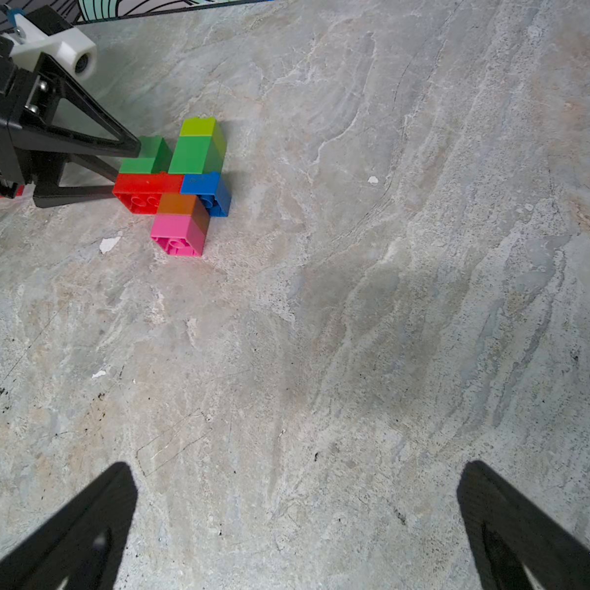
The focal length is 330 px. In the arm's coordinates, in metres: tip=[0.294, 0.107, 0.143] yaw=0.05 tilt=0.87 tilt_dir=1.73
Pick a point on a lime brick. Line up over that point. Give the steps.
Lime brick: at (199, 126)
Spot straight below the gripper: (317, 459)
Gap right in the image ≈ -0.101 m
Gap up in the image ≈ 0.259 m
Image right, in the arm's axes = (cos(yaw), sin(yaw)) = (cos(0.05), sin(0.05)) = (0.999, 0.050)
Image up, in the arm's axes = (-sin(yaw), cos(yaw)) = (-0.050, 0.999)
Move = gap right × image right + gap up × image up = -0.101 × (0.999, 0.050) + 0.259 × (-0.050, 0.999) = (-0.114, 0.254) m
New position = tip + move = (0.294, 0.107) + (-0.114, 0.254) = (0.180, 0.361) m
Length of the move = √((-0.114)² + 0.254²) = 0.278 m
Lined up to begin with (within 0.02 m)? 0.278 ≥ 0.02, so no
